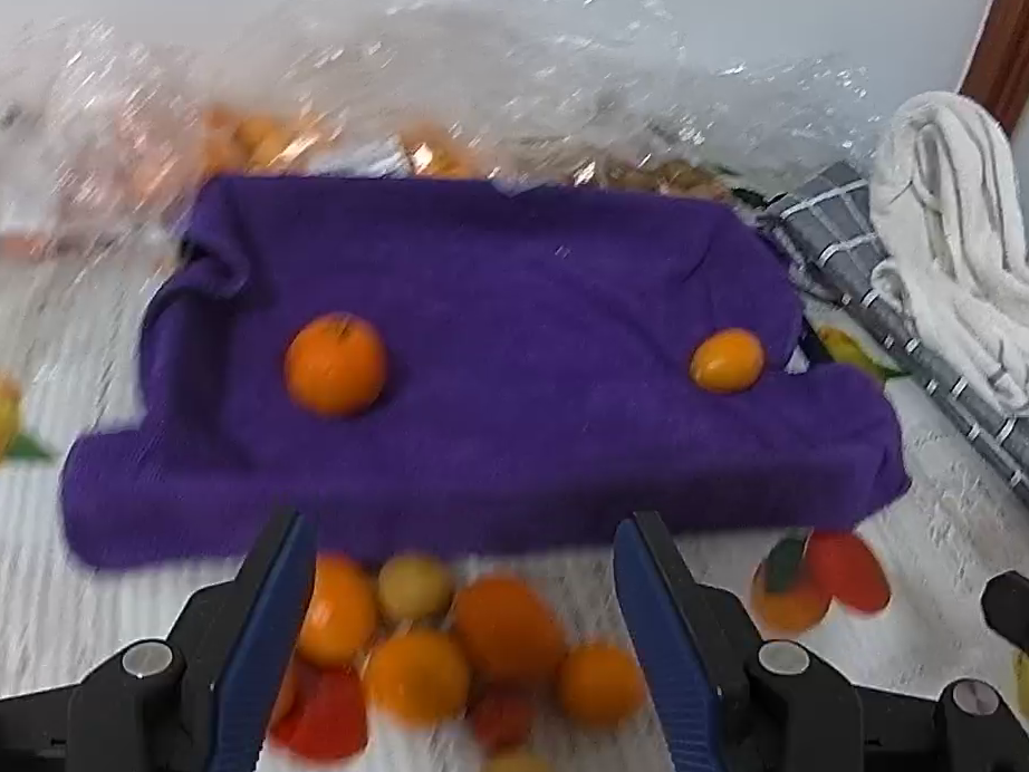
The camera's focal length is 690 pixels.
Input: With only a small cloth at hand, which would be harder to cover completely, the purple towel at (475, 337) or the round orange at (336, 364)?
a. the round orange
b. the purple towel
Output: b
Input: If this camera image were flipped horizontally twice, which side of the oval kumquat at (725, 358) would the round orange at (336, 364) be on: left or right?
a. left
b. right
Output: a
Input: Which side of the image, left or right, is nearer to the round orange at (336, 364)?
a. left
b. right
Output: a
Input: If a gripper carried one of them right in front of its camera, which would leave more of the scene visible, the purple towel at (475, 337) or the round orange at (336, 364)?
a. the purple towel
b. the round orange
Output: b
